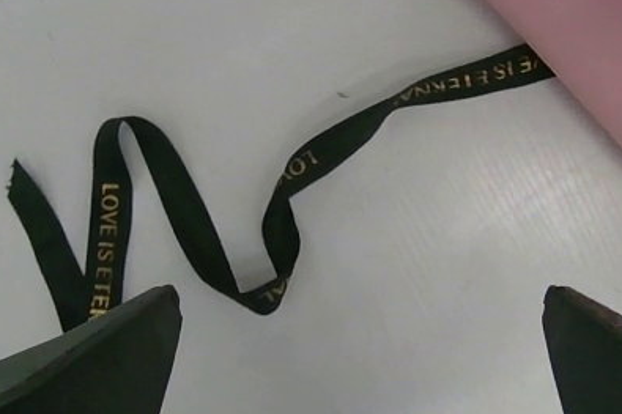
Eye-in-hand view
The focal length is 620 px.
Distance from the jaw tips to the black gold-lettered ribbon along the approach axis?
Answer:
approximately 11.9 cm
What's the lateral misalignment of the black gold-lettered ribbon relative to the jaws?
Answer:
16.7 cm left
